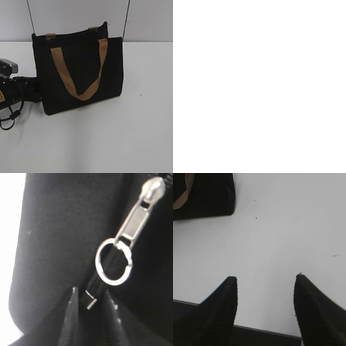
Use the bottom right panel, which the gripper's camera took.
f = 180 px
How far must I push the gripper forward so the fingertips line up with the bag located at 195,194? Approx. 31.8 cm
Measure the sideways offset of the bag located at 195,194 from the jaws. Left: 15.1 cm
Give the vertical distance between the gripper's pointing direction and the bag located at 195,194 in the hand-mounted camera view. Up: 2.8 cm
